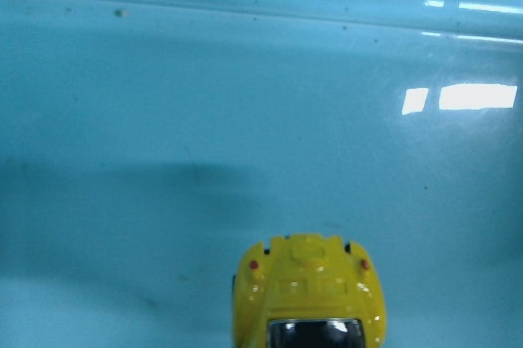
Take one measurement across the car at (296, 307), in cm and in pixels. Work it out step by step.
Real span ≈ 4.2 cm
Endpoints: (233, 307), (384, 307)
Apparent span = 384 - 233 = 151 px
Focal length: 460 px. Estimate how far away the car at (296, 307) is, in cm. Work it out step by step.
Depth = focal length · real span / apparent span = 460 · 4.2 / 151 = 12.8 cm
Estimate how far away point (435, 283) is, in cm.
21.4
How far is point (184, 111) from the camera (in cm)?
18.5
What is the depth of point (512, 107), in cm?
19.6
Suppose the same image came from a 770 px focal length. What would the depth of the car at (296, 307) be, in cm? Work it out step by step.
Depth = focal length · real span / apparent span = 770 · 4.2 / 151 = 21.4 cm
